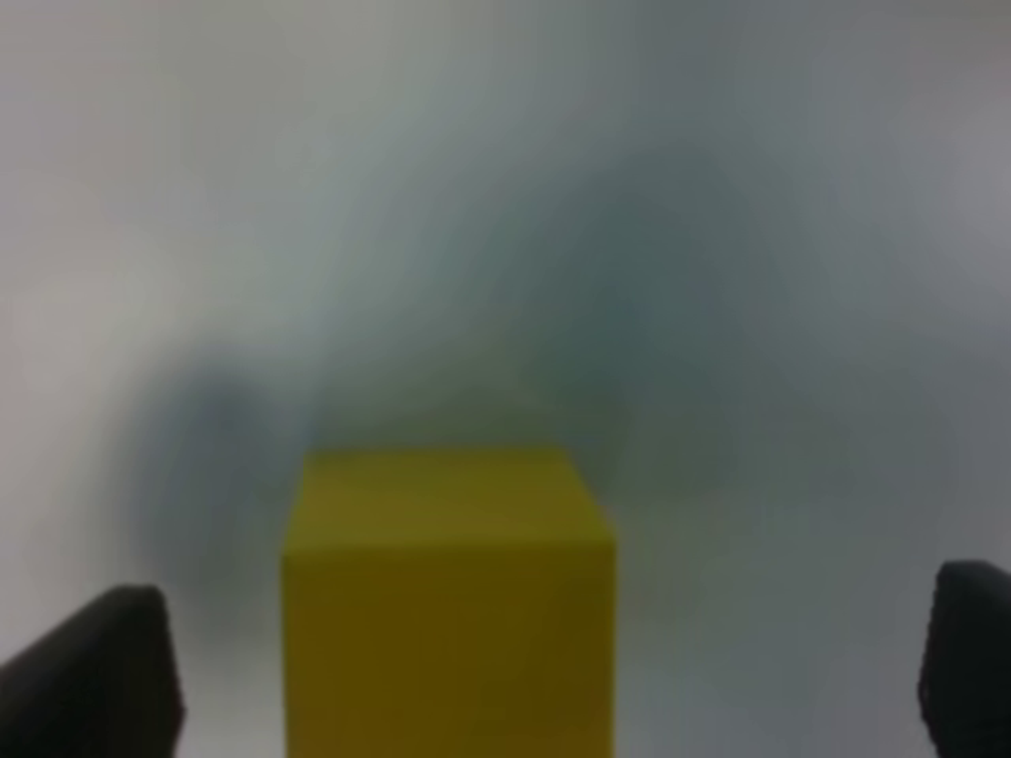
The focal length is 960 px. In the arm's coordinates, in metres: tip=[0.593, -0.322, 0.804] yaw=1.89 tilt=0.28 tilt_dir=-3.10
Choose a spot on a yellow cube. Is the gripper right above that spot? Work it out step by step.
Yellow cube: at (449, 600)
Spot straight below the gripper: (528, 619)
Error right in the image ≈ -0.010 m
Error up in the image ≈ 0.006 m
Image right, in the arm's axes = (cos(yaw), sin(yaw)) = (cos(1.89), sin(1.89)) = (-0.314, 0.949)
Image up, in the arm's axes = (-sin(yaw), cos(yaw)) = (-0.949, -0.314)
Move = error right × image right + error up × image up = -0.010 × (-0.314, 0.949) + 0.006 × (-0.949, -0.314) = (-0.003, -0.011) m
New position = tip + move = (0.593, -0.322) + (-0.003, -0.011) = (0.590, -0.333) m
Distance to move = √((-0.003)² + (-0.011)²) = 0.011 m
Lined up (within 0.02 m)? 0.011 < 0.02, so yes
